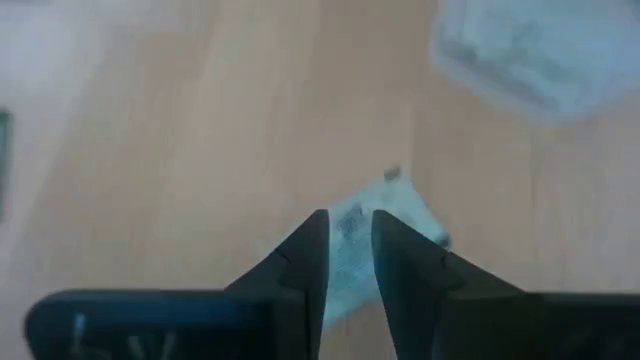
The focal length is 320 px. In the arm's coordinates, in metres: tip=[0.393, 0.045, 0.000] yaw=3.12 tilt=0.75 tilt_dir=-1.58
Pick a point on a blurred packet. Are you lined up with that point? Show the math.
Blurred packet: pixel (351, 256)
Going straight down, the gripper lands at: (348, 239)
Offset right in the image ≈ 0.001 m
Offset up in the image ≈ -0.006 m
Image right, in the arm's axes = (cos(yaw), sin(yaw)) = (cos(3.12), sin(3.12)) = (-1.000, 0.022)
Image up, in the arm's axes = (-sin(yaw), cos(yaw)) = (-0.022, -1.000)
Move = offset right · image right + offset up · image up = 0.001 · (-1.000, 0.022) + (-0.006) · (-0.022, -1.000) = (-0.001, 0.006) m
New position = tip + move = (0.393, 0.045) + (-0.001, 0.006) = (0.392, 0.051) m
Length of the move = √((-0.001)² + 0.006²) = 0.006 m
Lined up (within 0.02 m)? 0.006 < 0.02, so yes
